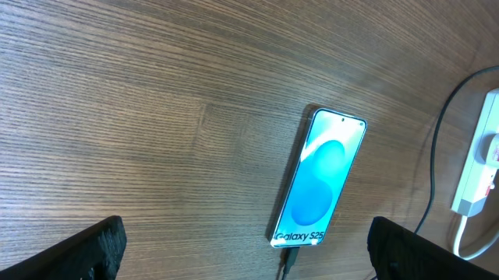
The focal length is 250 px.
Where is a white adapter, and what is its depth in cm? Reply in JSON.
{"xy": [475, 186], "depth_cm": 38.2}
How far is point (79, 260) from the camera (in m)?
0.070
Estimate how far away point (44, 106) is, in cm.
14.4
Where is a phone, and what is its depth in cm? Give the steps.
Position in the image: (335, 129)
Opposite edges: (295, 246), (341, 113)
Span in pixels = √((341 − 295)² + (246 − 113)²) = 141 px
Actual span ≈ 14.2 cm
Distance = focal length × actual span ÷ span in pixels = 250 × 14.2 ÷ 141 = 25.2 cm
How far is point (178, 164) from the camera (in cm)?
19.0
